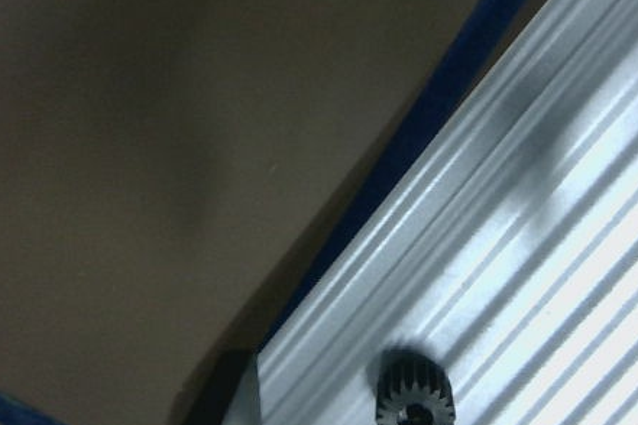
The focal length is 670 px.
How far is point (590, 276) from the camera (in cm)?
18.6
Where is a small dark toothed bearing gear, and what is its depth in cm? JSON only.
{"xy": [417, 415], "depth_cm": 18.2}
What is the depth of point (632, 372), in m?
0.19
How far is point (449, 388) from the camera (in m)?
0.19
